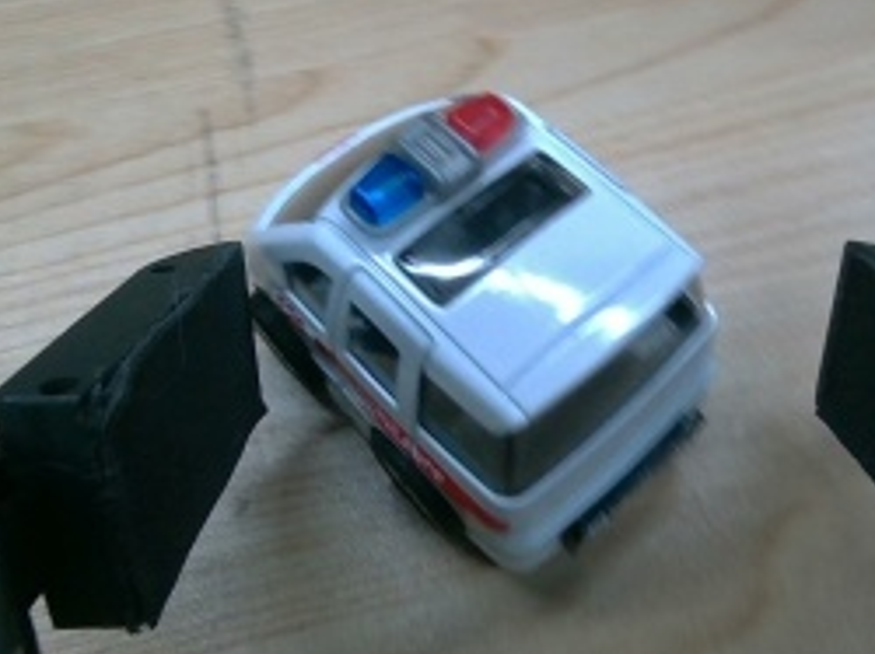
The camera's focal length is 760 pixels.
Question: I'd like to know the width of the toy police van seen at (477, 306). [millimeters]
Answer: approx. 58 millimeters

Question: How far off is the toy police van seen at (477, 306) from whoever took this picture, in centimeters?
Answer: approx. 8.7 centimeters

